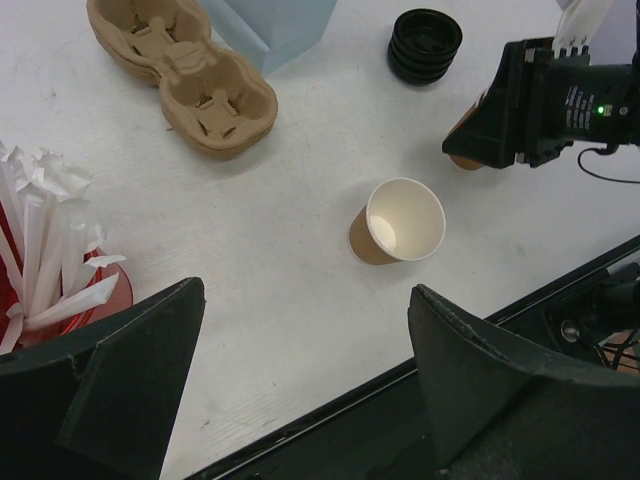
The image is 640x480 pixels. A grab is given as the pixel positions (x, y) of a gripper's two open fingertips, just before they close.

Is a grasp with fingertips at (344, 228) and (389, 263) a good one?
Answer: No

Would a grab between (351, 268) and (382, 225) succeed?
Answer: Yes

